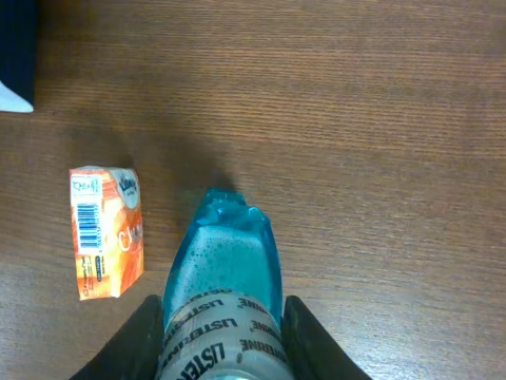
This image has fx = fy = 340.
> width of the orange Kleenex tissue pack less than 0.8 in?
no
> Does the orange Kleenex tissue pack need to be pushed right or left to be horizontally centred in the photo?
right
